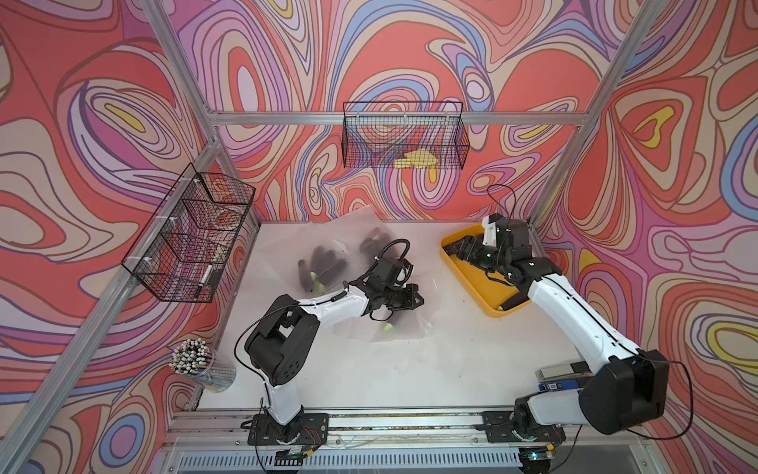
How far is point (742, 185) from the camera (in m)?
0.533
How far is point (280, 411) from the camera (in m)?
0.597
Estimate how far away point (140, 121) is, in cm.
67.2
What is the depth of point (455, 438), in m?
0.741
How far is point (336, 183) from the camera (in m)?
1.121
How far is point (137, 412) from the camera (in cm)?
65.9
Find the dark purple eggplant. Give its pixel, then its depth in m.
(304, 277), 1.019 m
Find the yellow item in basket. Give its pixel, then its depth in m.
(418, 158), 0.927 m
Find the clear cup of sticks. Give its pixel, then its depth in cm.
(195, 359), 69.3 cm
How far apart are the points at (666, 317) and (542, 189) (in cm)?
61.2
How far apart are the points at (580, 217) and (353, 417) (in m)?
0.953
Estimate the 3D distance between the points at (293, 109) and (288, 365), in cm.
77.7
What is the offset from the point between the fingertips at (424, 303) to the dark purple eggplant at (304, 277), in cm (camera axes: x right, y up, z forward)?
-40.4, 6.3, 14.7
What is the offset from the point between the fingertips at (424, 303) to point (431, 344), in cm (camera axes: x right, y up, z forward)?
2.4, -13.1, 2.2
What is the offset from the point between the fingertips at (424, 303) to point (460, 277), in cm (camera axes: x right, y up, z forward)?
13.5, 6.9, 9.6
